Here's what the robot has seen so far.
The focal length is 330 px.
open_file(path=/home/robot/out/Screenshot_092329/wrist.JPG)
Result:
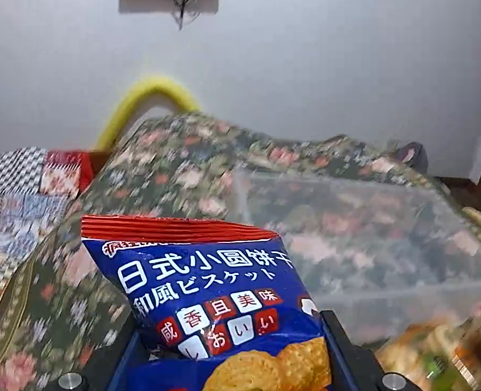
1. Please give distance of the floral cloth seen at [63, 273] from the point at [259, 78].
approximately 4.3 feet
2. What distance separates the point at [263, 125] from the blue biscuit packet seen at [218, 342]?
approximately 5.0 feet
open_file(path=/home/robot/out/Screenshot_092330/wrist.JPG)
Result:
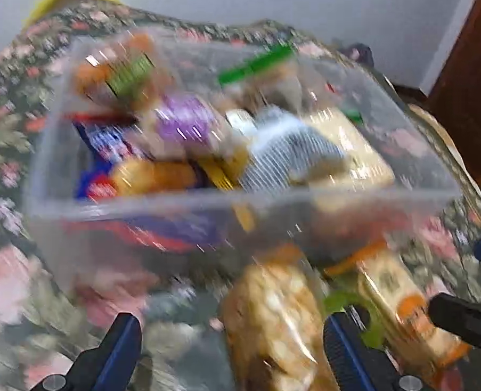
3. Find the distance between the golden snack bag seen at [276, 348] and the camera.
approximately 0.4 feet
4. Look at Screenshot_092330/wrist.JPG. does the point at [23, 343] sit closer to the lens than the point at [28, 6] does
yes
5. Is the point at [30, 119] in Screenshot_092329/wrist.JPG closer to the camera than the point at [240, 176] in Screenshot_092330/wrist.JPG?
no
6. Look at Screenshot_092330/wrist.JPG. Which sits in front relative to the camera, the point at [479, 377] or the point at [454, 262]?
the point at [479, 377]
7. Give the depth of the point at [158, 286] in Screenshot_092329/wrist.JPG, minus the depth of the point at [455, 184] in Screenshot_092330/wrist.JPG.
-0.3 feet
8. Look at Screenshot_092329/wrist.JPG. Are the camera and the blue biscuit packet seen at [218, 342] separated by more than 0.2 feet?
yes
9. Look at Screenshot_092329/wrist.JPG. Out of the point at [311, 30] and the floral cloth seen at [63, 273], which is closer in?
the floral cloth seen at [63, 273]
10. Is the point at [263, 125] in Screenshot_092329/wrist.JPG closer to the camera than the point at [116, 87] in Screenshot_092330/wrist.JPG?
no
